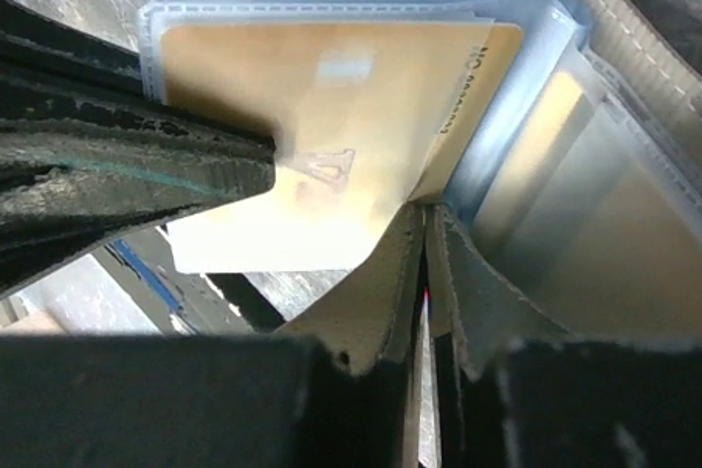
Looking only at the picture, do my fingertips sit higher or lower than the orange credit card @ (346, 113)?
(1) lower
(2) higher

1

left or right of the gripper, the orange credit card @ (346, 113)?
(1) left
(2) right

1

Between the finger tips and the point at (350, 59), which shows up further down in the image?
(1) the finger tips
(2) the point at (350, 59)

1

